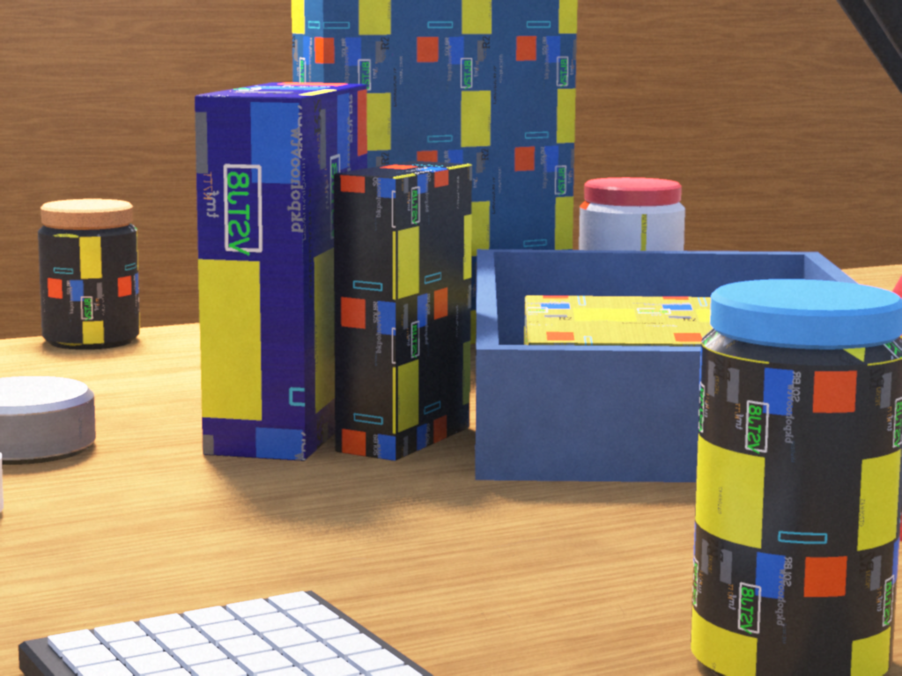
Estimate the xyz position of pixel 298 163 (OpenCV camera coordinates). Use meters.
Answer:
(-0.086, -0.098, 0.985)

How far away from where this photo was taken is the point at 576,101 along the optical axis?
4.247 meters

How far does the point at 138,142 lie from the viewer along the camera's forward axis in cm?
406.0

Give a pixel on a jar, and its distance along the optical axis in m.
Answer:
(798, 480), 0.660 m

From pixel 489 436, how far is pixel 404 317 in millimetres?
89

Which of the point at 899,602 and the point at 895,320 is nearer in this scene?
the point at 895,320

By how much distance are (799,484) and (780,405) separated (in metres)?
0.031

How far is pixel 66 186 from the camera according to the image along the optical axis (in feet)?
13.278

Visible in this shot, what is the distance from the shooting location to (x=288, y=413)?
1015mm

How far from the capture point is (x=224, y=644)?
0.687 meters

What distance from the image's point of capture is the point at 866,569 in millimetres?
671

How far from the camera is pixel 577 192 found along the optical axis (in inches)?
168.95

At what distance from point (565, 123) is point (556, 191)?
53 mm

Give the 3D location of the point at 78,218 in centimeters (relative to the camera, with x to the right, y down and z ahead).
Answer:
(-27.7, -8.9, 130.5)

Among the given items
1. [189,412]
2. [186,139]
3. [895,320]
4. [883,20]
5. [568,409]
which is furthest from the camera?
[186,139]

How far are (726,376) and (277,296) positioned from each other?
1.287ft

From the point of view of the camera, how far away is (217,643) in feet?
2.275

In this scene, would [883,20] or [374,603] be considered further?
[374,603]
